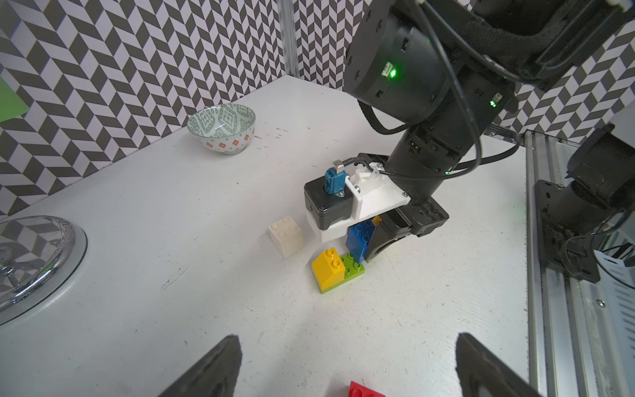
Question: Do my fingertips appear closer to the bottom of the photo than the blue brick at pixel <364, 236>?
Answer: yes

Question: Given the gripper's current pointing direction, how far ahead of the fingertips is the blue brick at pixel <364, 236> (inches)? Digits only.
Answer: 6

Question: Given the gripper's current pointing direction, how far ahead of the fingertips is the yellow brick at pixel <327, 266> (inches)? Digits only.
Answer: 6

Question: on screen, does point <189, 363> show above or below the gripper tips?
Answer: below

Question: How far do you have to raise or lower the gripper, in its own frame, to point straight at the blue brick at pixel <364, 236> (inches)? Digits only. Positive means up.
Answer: -2

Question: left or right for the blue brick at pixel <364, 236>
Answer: right

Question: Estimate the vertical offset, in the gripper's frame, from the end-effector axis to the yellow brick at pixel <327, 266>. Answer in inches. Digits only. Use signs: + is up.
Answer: -3

